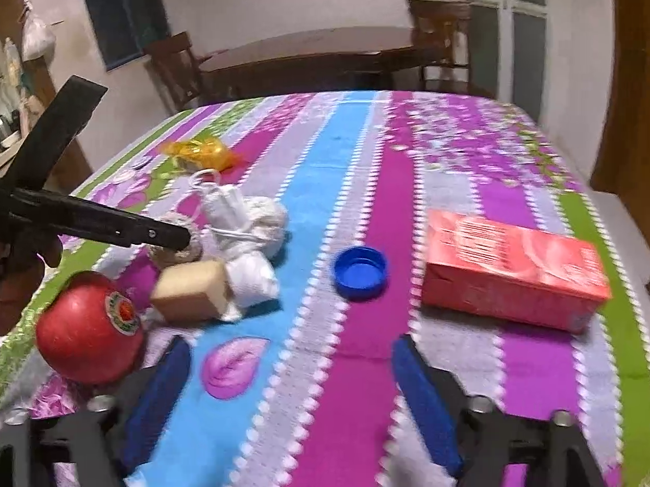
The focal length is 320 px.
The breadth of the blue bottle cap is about 3.9 centimetres.
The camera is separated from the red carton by 15.0 centimetres.
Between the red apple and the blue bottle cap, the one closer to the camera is the red apple.
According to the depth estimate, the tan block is 19.7 centimetres from the camera.
